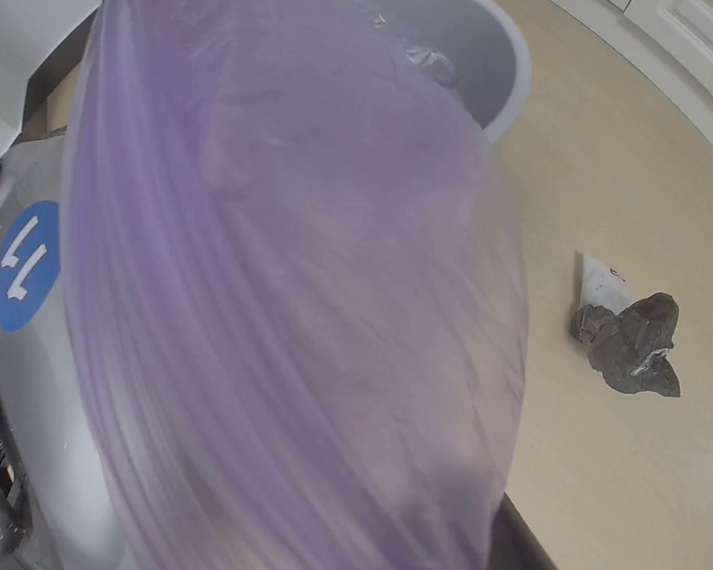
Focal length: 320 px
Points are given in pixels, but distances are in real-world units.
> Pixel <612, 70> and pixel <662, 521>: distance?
Around 77.5 centimeters, point to point.
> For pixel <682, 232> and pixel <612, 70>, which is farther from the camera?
That's pixel <612, 70>.
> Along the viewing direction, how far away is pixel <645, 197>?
34.7 centimeters.
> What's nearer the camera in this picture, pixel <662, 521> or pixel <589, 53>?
Pixel <662, 521> is closer.
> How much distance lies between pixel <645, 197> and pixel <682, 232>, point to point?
It's about 8.5 centimeters.
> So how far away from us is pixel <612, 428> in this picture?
The camera is 30.0 centimeters from pixel <612, 428>.
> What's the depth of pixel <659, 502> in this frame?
It's roughly 25.6 centimeters from the lens.
